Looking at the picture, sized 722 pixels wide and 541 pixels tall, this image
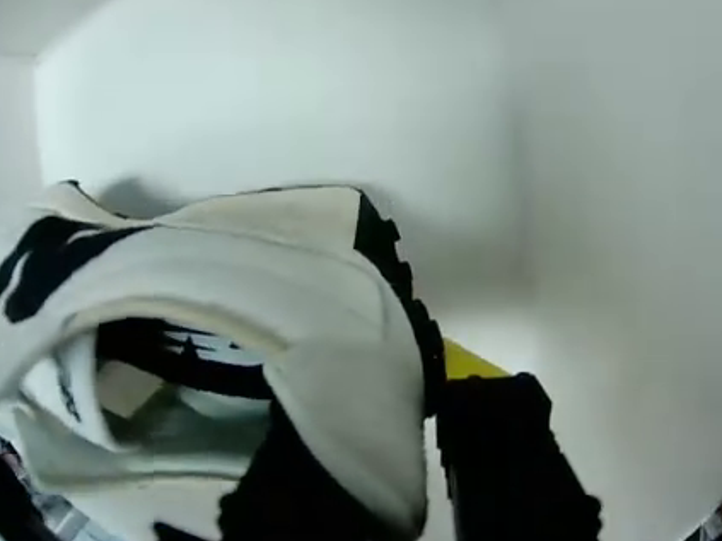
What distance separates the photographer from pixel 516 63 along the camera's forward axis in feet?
0.408

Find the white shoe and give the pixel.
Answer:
(265, 308)

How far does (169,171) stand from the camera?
0.591 feet

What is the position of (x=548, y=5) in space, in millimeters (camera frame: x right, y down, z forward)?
(81, -115, 110)

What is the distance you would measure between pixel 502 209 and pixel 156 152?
191mm

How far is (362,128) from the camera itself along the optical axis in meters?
0.150

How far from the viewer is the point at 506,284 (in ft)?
0.530

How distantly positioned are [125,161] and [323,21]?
150 mm

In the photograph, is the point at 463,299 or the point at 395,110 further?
the point at 463,299

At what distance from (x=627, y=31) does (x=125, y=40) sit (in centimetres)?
28.6

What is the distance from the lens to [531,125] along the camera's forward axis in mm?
133

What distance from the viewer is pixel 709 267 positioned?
0.432 feet

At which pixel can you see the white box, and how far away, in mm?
[588, 69], 117 mm

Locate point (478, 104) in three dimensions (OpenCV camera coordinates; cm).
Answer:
(5.0, -7.0, 13.5)

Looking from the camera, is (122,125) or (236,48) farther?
(122,125)

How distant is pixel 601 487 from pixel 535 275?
0.713 ft

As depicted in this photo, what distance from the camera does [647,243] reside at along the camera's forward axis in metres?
0.137

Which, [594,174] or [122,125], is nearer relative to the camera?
[594,174]

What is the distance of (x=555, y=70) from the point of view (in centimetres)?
12.1
